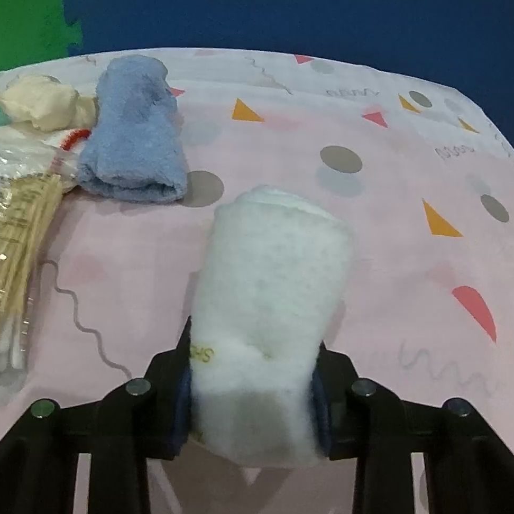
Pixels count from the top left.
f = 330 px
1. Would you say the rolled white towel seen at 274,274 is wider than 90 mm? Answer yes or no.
No.
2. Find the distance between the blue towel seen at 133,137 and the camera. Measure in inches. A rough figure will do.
About 6 in.
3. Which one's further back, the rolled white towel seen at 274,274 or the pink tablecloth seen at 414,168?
The pink tablecloth.
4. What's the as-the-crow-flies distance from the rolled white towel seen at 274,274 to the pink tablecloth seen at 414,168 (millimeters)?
About 194 mm.
